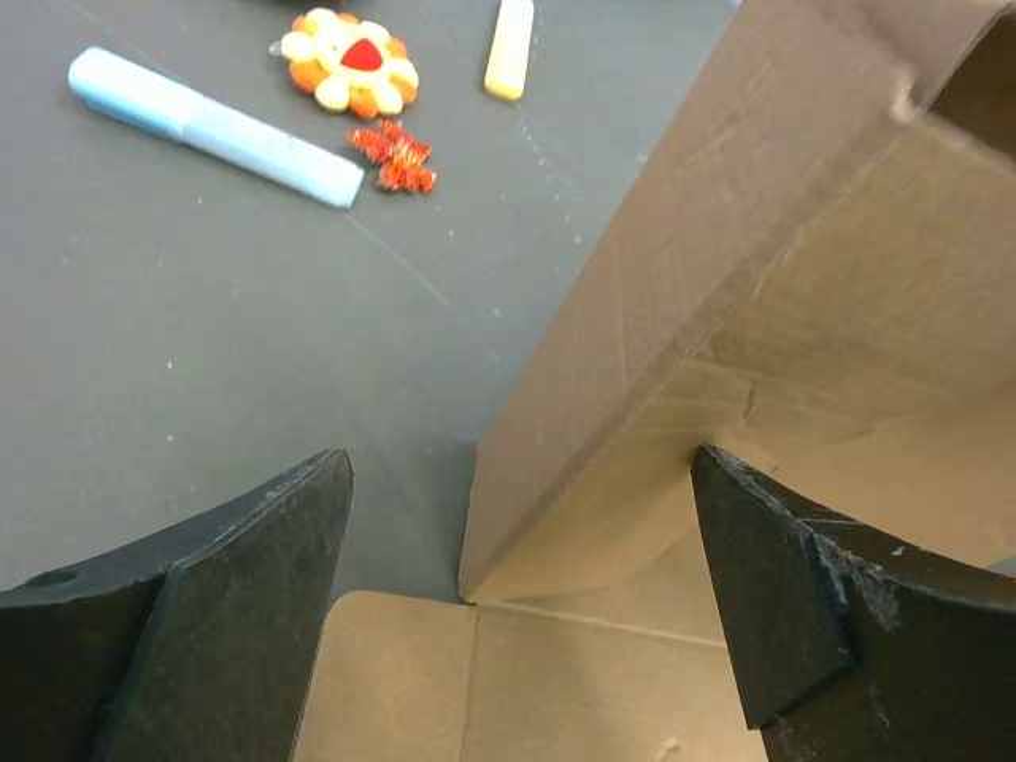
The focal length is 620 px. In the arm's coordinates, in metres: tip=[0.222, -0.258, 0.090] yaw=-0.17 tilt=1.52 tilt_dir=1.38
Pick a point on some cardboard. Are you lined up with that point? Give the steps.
Cardboard: at (796, 286)
Going straight down, the gripper lands at: (436, 570)
Gap right in the image ≈ 0.020 m
Gap up in the image ≈ -0.003 m
Image right, in the arm's axes = (cos(yaw), sin(yaw)) = (cos(-0.17), sin(-0.17)) = (0.986, -0.169)
Image up, in the arm's axes = (-sin(yaw), cos(yaw)) = (0.169, 0.986)
Move = gap right × image right + gap up × image up = 0.020 × (0.986, -0.169) + (-0.003) × (0.169, 0.986) = (0.019, -0.006) m
Goal = tip + move = (0.222, -0.258) + (0.019, -0.006) = (0.241, -0.264) m
Length of the move = √(0.019² + (-0.006)²) = 0.01992 m
Lined up (within 0.02 m)? 0.01992 < 0.02, so yes
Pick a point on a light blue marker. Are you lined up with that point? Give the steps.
Light blue marker: at (115, 86)
Going straight down, the gripper lands at: (436, 570)
Gap right in the image ≈ -0.156 m
Gap up in the image ≈ 0.167 m
Image right, in the arm's axes = (cos(yaw), sin(yaw)) = (cos(-0.17), sin(-0.17)) = (0.986, -0.169)
Image up, in the arm's axes = (-sin(yaw), cos(yaw)) = (0.169, 0.986)
Move = gap right × image right + gap up × image up = -0.156 × (0.986, -0.169) + 0.167 × (0.169, 0.986) = (-0.126, 0.191) m
Goal = tip + move = (0.222, -0.258) + (-0.126, 0.191) = (0.096, -0.067) m
Length of the move = √((-0.126)² + 0.191²) = 0.229 m
Lined up (within 0.02 m)? 0.229 ≥ 0.02, so no
